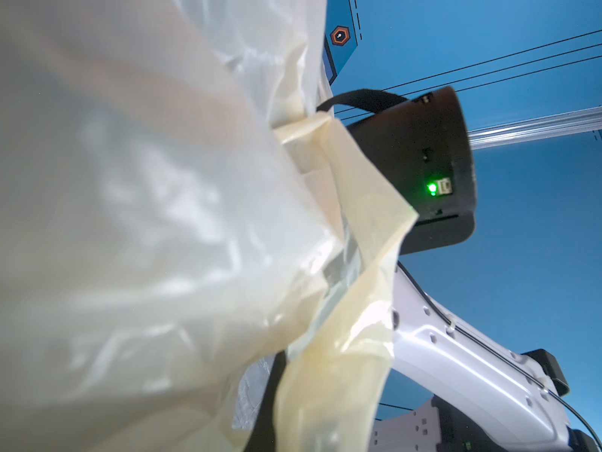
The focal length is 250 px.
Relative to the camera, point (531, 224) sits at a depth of 0.749 m.
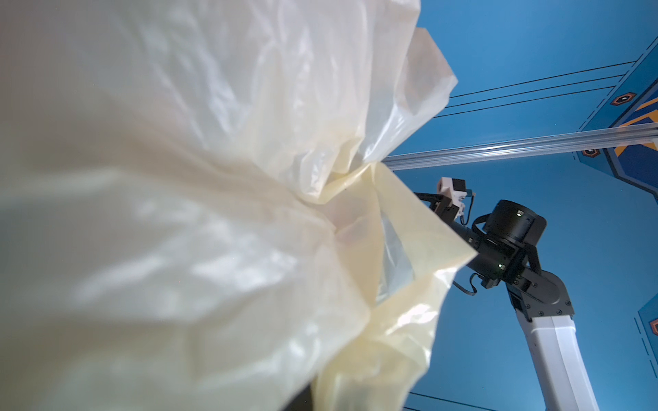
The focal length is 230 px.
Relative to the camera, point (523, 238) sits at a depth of 0.383 m.
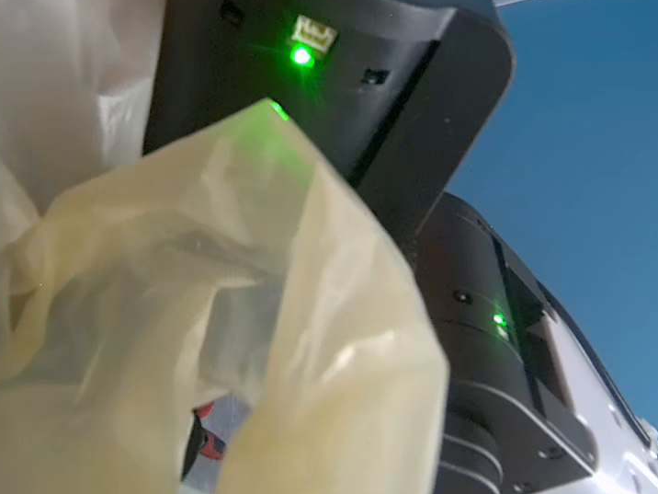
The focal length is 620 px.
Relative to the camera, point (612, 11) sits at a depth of 0.919 m.
